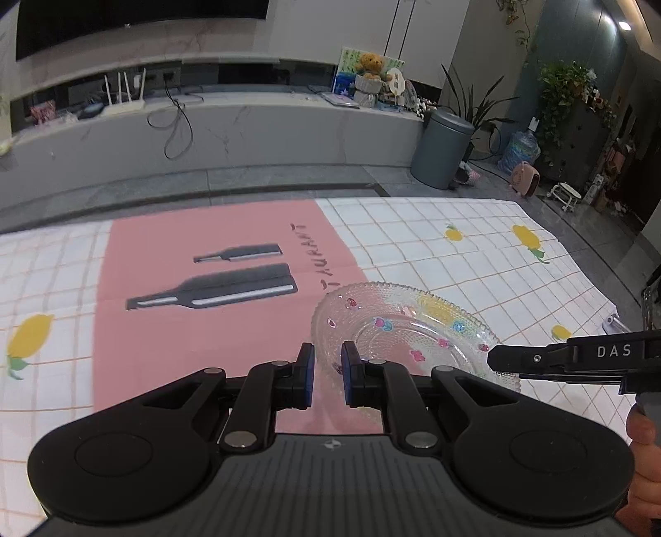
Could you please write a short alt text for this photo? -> A black robotic gripper reaches towards a clear patterned plate on a covered table in a living space.
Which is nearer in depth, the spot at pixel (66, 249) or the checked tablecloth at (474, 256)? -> The spot at pixel (66, 249).
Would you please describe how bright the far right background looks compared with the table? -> Darker than the table
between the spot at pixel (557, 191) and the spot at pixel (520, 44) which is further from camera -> The spot at pixel (557, 191).
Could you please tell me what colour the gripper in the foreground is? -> Mostly black
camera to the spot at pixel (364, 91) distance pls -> ~1394 millimetres.
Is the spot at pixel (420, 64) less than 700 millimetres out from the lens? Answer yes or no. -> No.
